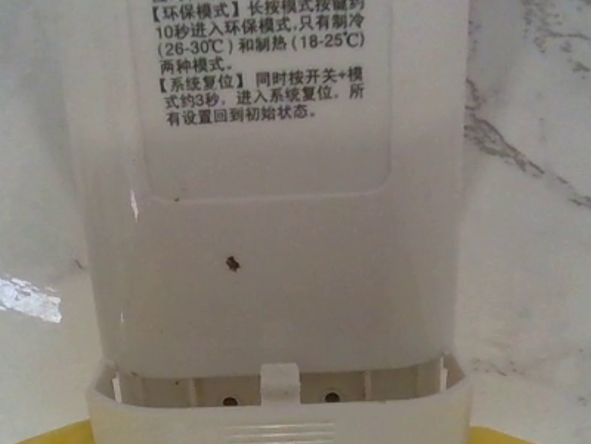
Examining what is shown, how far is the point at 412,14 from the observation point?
71 mm

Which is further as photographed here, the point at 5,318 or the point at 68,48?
the point at 5,318

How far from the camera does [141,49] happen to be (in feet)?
0.23

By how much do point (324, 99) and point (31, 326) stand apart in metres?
0.06

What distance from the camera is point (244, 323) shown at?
78mm

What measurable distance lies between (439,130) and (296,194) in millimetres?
20

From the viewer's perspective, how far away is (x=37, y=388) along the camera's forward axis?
0.10m

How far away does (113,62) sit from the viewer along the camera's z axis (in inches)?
2.79

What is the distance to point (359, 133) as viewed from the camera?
0.07 metres

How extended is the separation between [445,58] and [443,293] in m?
0.03

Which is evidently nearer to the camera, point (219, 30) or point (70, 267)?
point (219, 30)

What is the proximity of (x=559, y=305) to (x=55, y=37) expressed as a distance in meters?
0.09

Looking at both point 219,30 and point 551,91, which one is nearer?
point 219,30

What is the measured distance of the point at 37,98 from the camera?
8.9 centimetres

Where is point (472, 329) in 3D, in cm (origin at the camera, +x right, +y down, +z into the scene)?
(3.1, 1.9, 10.2)

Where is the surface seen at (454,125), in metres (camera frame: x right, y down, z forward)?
(0.020, -0.012, 0.075)

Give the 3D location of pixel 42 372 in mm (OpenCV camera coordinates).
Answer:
(-45, 26, 100)

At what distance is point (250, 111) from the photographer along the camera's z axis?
0.07 metres

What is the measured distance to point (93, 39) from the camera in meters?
0.07

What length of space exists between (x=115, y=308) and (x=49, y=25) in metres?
0.04

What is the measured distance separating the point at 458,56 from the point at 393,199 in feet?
0.06
